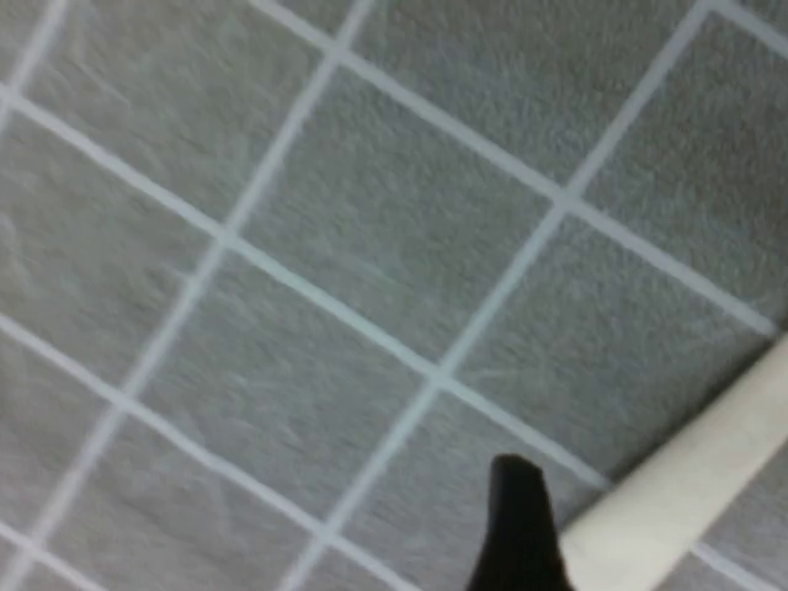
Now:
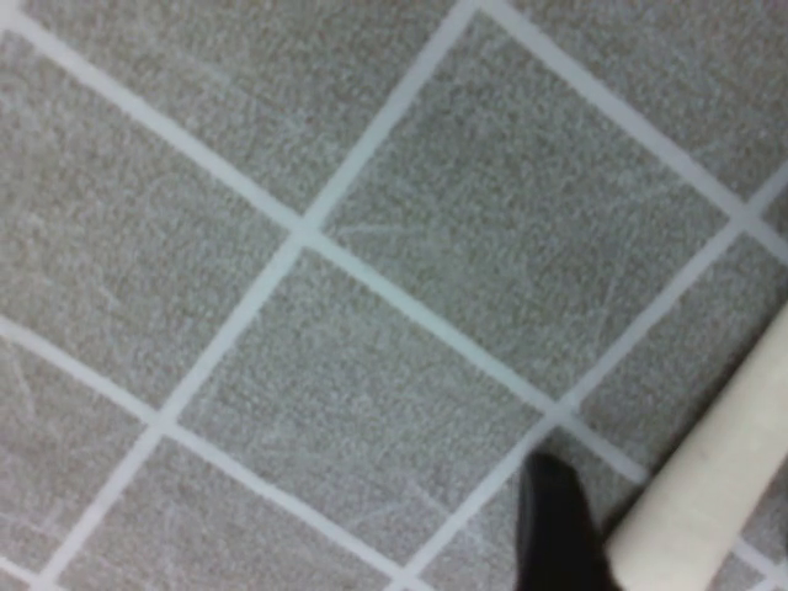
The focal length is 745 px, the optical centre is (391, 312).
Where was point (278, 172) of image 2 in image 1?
[416, 334]
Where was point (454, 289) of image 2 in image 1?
[562, 419]
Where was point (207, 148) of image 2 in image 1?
[362, 319]
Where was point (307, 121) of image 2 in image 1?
[437, 294]
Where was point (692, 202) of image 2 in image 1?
[757, 339]
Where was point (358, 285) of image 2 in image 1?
[483, 418]
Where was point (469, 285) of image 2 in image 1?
[575, 414]
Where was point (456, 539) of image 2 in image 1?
out of view
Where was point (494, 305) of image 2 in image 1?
[597, 431]
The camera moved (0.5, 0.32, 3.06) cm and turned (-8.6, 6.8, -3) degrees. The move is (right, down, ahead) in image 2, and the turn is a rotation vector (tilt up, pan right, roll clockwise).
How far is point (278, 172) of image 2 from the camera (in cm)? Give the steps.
In image 1: (416, 334)
Lens distortion: small
Without the rotation = (416, 334) rotated by (8.6, -6.8, 3) degrees = (329, 221)
Disparity in x = 329 − 278 = 51 px
Pixels from centre = 329 − 391 = -62 px
Depth = (focal length × move right − pixels from centre × move ahead) ÷ disparity = (745 × 0.5 − (-62) × 3.06) ÷ 51 = (372.5 − (-189.72)) ÷ 51 = 562.22 ÷ 51 = 11.0 cm
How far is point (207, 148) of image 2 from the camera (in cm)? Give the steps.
In image 1: (362, 319)
Lens distortion: small
Without the rotation = (362, 319) rotated by (8.6, -6.8, 3) degrees = (274, 202)
Disparity in x = 274 − 207 = 67 px
Pixels from centre = 274 − 391 = -117 px
Depth = (focal length × move right − pixels from centre × move ahead) ÷ disparity = (745 × 0.5 − (-117) × 3.06) ÷ 67 = (372.5 − (-358.02)) ÷ 67 = 730.52 ÷ 67 = 10.9 cm
